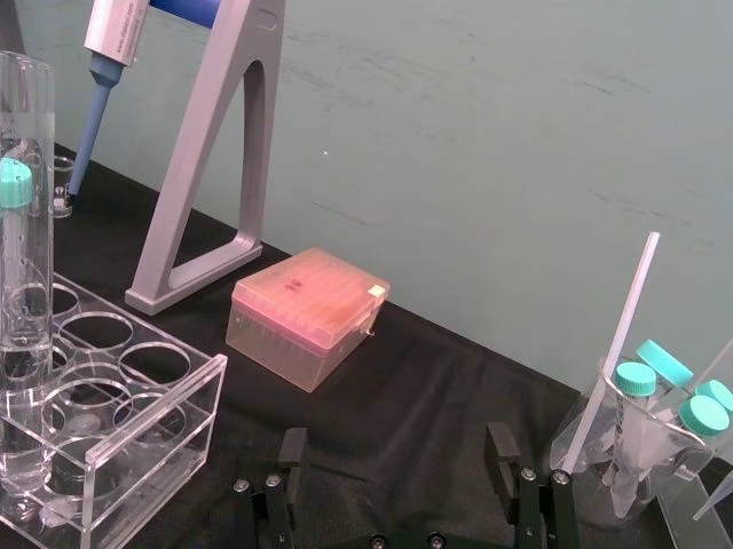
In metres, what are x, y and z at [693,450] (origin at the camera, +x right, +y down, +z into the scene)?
(0.186, 0.097, 0.258)

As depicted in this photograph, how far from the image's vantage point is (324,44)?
0.693 m

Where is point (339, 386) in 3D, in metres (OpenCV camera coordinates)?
(-0.024, 0.081, 0.348)

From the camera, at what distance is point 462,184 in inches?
27.42

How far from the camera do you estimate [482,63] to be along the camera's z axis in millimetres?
632

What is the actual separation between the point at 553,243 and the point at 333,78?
42.6 centimetres

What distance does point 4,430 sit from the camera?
0.181 meters

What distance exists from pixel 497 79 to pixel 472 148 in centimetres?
9.9

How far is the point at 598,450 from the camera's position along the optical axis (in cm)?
31.0

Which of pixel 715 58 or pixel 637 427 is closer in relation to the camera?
pixel 637 427

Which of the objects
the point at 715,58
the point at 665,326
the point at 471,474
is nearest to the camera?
the point at 471,474

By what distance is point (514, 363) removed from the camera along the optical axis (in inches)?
18.11

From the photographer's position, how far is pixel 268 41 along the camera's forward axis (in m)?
0.333

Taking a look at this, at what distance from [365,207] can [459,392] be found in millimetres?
440

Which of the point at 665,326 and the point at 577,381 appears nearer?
the point at 665,326

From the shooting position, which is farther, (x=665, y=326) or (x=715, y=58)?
(x=665, y=326)

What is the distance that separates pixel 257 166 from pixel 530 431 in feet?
1.091

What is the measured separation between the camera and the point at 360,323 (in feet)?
1.147

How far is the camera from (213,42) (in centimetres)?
30.2

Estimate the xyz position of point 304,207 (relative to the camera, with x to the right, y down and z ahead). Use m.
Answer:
(-0.119, -0.132, 0.801)

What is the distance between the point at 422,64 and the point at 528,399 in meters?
0.497

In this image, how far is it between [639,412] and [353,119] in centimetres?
59.4

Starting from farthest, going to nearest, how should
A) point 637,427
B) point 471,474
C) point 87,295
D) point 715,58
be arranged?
1. point 715,58
2. point 471,474
3. point 637,427
4. point 87,295
